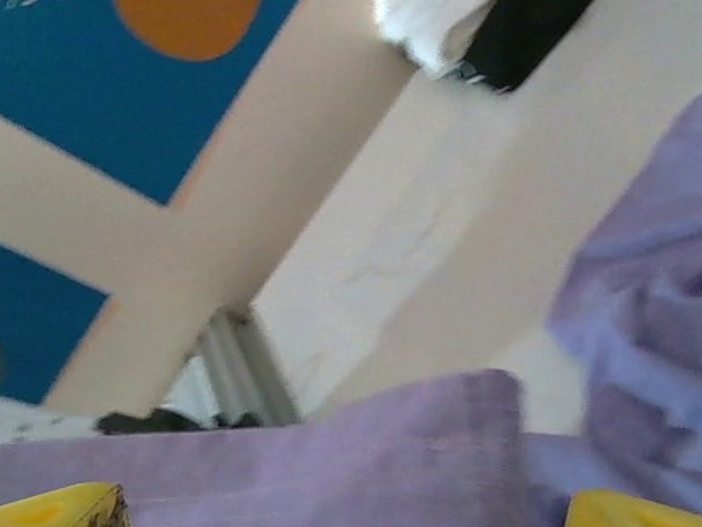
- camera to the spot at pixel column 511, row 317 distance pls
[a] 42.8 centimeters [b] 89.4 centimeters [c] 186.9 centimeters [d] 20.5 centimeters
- a
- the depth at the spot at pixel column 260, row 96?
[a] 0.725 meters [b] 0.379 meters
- a
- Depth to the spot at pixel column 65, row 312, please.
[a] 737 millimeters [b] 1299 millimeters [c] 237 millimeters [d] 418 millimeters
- a
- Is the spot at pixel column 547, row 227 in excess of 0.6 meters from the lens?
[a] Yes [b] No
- b
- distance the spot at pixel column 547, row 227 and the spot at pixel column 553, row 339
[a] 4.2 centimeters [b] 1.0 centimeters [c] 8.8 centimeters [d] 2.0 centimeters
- c
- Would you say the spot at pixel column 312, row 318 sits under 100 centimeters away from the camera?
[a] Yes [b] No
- a
